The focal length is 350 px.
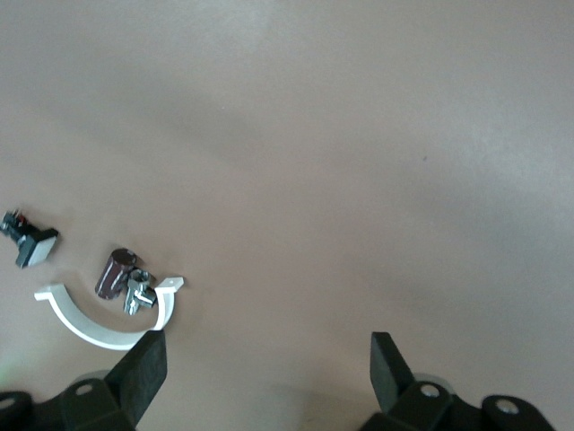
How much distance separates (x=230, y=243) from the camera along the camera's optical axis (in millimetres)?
398

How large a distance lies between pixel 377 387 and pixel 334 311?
277 mm

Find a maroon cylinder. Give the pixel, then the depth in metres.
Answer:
(115,272), 0.407 metres

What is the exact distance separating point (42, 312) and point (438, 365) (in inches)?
20.83

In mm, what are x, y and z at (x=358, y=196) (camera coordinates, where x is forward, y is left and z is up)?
(358, -70, 24)

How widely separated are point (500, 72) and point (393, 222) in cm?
16.3

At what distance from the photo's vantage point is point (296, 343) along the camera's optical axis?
43.7 cm

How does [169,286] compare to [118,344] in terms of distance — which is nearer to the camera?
[169,286]

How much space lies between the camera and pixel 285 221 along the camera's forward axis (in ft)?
1.242

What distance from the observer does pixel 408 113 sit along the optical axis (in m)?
0.322

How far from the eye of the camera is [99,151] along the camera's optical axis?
379 millimetres

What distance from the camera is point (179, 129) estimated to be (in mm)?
358

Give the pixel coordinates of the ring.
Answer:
(100,328)

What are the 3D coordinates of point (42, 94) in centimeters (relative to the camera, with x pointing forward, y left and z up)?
(36.4, 26.1, 13.2)

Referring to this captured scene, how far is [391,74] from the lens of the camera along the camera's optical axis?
1.025ft

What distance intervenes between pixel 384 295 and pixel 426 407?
12.16 inches

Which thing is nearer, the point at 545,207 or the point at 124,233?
the point at 545,207

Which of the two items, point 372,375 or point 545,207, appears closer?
point 372,375

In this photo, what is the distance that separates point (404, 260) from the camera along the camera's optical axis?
1.235 feet
